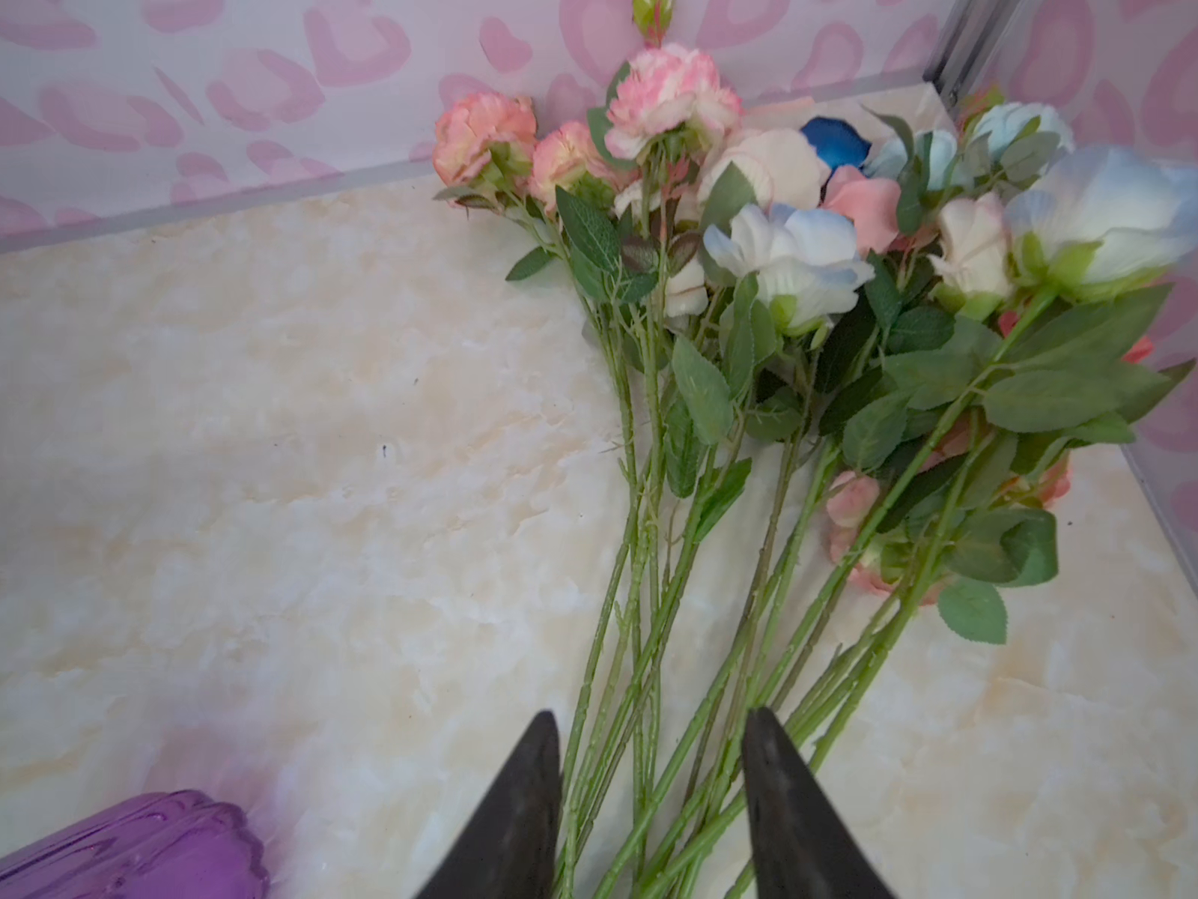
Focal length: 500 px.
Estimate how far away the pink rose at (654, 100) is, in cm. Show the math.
Real span ≈ 6.6 cm
Edges: (608, 109), (726, 88)
Apparent span = √((726 − 608)² + (109 − 88)²) = 120 px
Depth = focal length × real span ÷ apparent span = 500 × 6.6 ÷ 120 = 27.5 cm
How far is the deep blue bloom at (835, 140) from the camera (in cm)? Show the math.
Real span ≈ 4.1 cm
Edges: (813, 118), (860, 166)
Apparent span = √((860 − 813)² + (166 − 118)²) = 67 px
Depth = focal length × real span ÷ apparent span = 500 × 4.1 ÷ 67 = 30.6 cm
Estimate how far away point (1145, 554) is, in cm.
29.7
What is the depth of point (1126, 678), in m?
0.276
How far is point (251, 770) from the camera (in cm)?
26.9
